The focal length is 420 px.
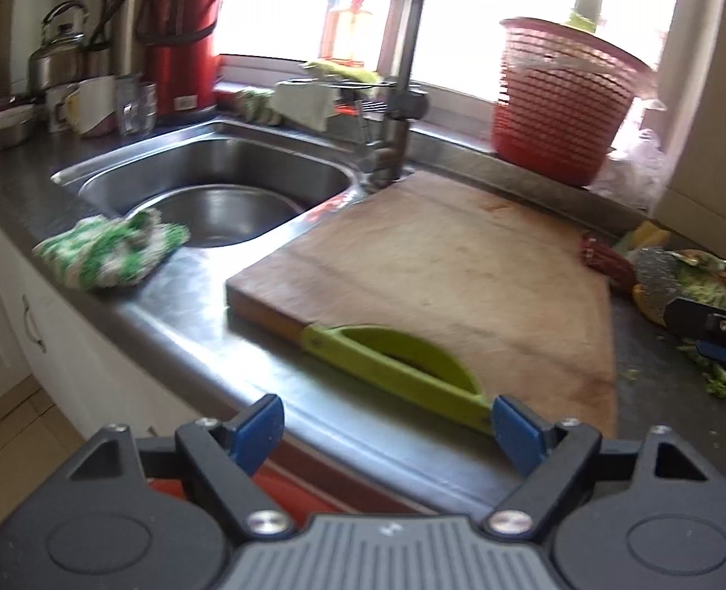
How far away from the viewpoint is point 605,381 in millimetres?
241

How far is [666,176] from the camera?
1.552 feet

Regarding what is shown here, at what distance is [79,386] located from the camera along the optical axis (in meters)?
0.54

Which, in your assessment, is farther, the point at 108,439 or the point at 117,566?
the point at 108,439

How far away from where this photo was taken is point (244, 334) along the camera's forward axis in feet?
0.86

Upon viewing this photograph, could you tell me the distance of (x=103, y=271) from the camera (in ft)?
0.85

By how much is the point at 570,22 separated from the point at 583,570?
1.874ft

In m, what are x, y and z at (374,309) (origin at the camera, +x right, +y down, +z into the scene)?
(0.008, 0.010, 0.270)

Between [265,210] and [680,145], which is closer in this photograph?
[680,145]

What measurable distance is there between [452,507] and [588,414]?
102mm

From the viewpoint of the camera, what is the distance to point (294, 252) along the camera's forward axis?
313 millimetres

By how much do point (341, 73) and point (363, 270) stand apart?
13.63 inches

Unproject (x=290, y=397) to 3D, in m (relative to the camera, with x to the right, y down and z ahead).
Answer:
(-0.041, 0.058, 0.228)

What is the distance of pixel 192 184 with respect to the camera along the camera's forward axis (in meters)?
0.66

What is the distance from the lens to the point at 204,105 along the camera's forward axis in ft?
2.26

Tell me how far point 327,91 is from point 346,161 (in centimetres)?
14.4

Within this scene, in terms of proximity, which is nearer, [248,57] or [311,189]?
[311,189]

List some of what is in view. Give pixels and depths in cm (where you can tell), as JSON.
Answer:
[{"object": "sink", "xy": [216, 188], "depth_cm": 65.0}, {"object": "red mesh basket", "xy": [559, 99]}, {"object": "green-white cloth", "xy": [110, 249], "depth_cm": 26.7}, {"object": "board", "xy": [448, 271], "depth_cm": 33.2}, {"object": "red thermos", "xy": [182, 21], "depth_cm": 55.4}]
